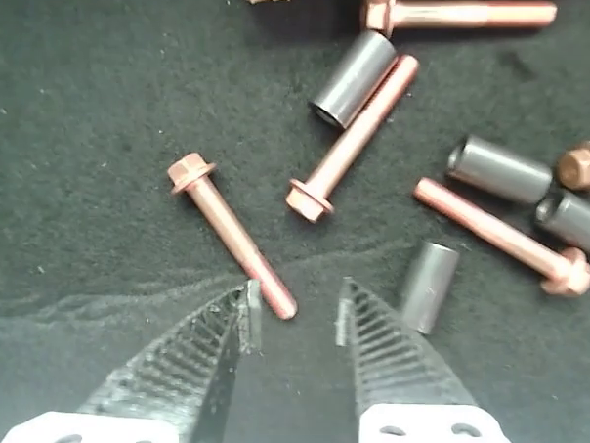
farther from lens, the spot at pixel [367, 405] or the spot at pixel [403, 238]: The spot at pixel [403, 238]
the spot at pixel [283, 53] distance from viewpoint: 17.2cm
real distance the spot at pixel [472, 11] to the spot at pixel [403, 238]: 9.0cm
range to the spot at pixel [419, 37]: 17.2cm
